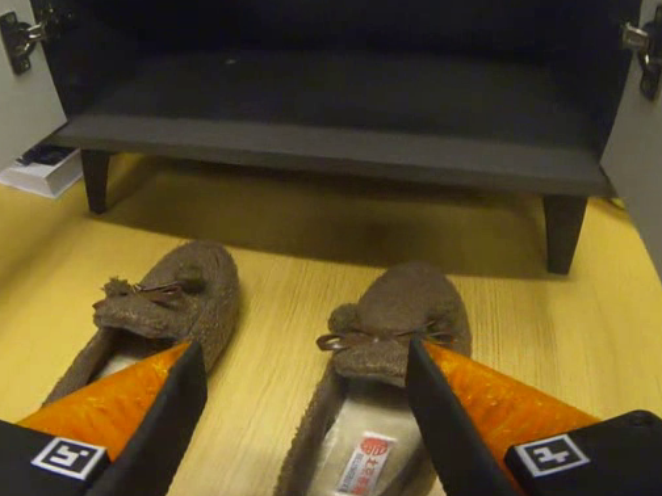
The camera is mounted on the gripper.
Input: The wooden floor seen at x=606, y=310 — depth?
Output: 301 mm
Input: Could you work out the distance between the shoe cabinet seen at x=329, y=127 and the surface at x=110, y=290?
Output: 199 mm
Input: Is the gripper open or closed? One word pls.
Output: Open
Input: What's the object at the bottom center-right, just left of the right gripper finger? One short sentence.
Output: It's a fuzzy brown slip-on shoe with a bow on the front.
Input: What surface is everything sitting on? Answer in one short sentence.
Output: Everything is on a light yellowish wood-grain surface.
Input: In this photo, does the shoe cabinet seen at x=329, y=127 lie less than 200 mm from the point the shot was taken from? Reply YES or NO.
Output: NO
